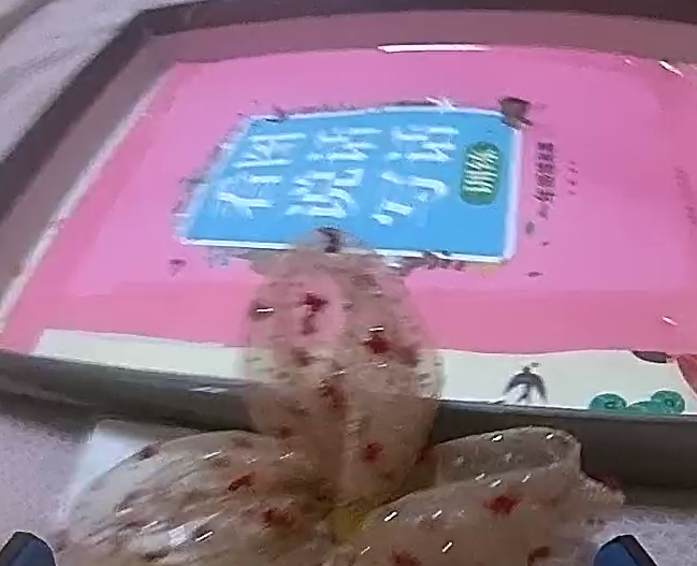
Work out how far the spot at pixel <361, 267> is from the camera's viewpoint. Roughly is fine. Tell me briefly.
The camera is 0.13 m from the spot at pixel <361, 267>.

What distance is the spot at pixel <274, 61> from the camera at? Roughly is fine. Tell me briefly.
Estimated at 0.33 m.

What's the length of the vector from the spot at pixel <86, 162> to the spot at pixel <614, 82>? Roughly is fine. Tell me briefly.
approx 0.25 m

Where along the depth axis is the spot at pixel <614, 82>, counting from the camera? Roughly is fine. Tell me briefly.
The camera is 0.27 m from the spot at pixel <614, 82>.

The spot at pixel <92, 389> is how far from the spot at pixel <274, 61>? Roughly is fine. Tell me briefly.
Somewhere around 0.22 m.

